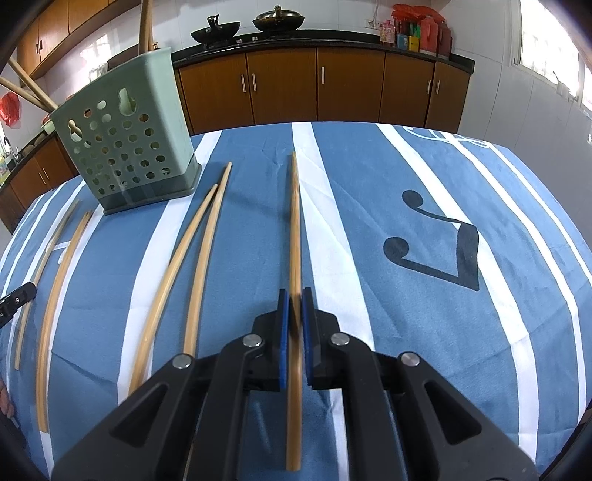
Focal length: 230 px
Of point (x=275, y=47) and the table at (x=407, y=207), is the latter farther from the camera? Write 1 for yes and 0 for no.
0
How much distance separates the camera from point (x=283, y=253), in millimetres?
It's 153 millimetres away.
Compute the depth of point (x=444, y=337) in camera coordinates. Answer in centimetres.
It's 10.6 centimetres away.
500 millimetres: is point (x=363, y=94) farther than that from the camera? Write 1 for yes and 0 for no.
1
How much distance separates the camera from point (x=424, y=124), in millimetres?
Roughly 1280 millimetres from the viewpoint.
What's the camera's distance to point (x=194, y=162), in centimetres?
I'd say 21.2 centimetres.
